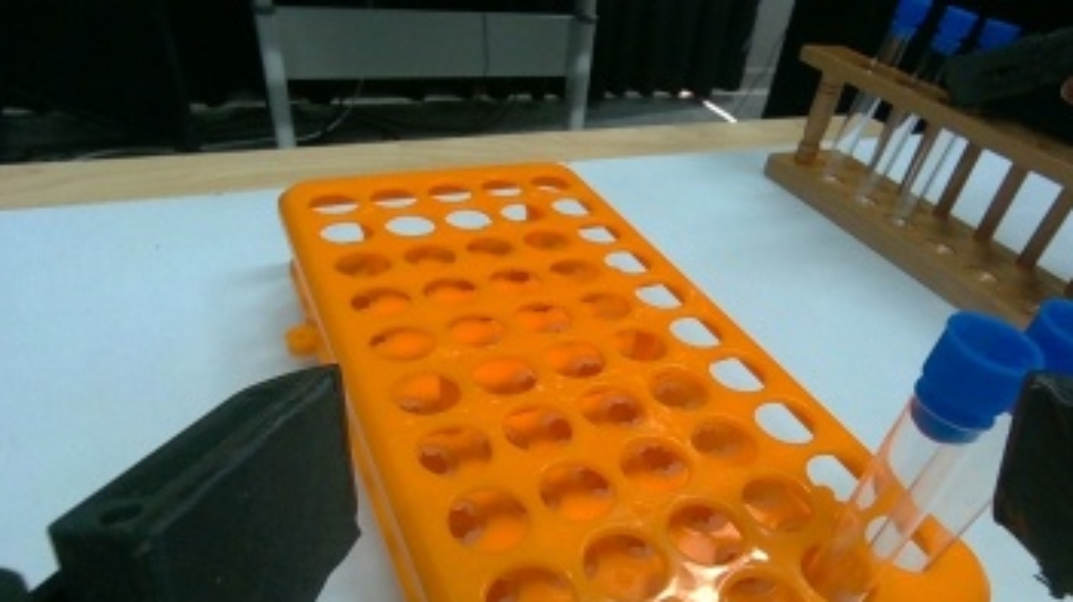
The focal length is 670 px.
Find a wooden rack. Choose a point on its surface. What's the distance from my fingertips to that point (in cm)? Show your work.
Where the fingertips would meet: pixel (668, 412), depth: about 11.4 cm
Wooden rack: pixel (991, 279), depth: about 36.3 cm
Forward = object depth - fingertip depth = 36.3 - 11.4 = 24.9 cm
Right of the fingertips: about 19.9 cm
Down from the fingertips: about -5.6 cm
Total distance = sqrt(forward^2 + right^2 + down^2) = sqrt(24.9^2 + 19.9^2 + (-5.6)^2) = 32.4 cm
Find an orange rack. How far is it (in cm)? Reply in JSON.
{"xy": [594, 447], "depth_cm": 17.1}
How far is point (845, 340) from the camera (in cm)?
31.6
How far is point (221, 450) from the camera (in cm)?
6.5
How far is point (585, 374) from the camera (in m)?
0.205
